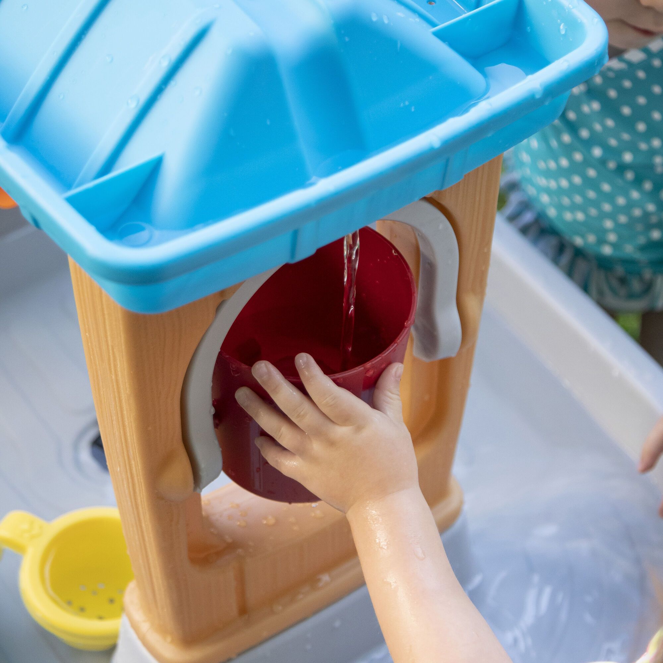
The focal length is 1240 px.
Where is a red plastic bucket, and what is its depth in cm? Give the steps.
Location: (313, 333)
Opposite edges: (224, 471), (389, 242)
Apparent size = sqrt((389 - 224)**2 + (471 - 242)**2) = 282 px
True size ~ 16.1 cm
Depth = focal length * true size / apparent size = 1240 * 16.1 / 282 = 70.8 cm
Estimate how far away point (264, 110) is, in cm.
52.6
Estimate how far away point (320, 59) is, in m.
0.54
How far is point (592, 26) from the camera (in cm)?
55.8
